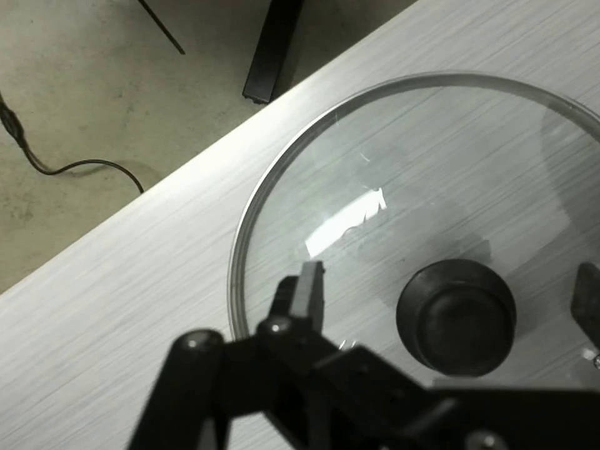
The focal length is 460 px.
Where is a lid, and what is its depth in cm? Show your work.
Location: (458, 185)
Endpoints: (451, 376), (465, 73)
Apparent size = √((465 − 451)² + (376 − 73)²) = 303 px
Physical size ≈ 15.6 cm
Depth = focal length × physical size / apparent size = 460 × 15.6 / 303 = 23.7 cm
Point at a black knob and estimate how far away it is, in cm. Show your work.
Location: (455, 308)
Endpoints: (396, 317), (515, 317)
Apparent size = 515 − 396 = 119 px
Physical size ≈ 5.8 cm
Depth = focal length × physical size / apparent size = 460 × 5.8 / 119 = 22.4 cm
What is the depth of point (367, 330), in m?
0.27
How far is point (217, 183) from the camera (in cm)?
26.1
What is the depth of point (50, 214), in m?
1.21
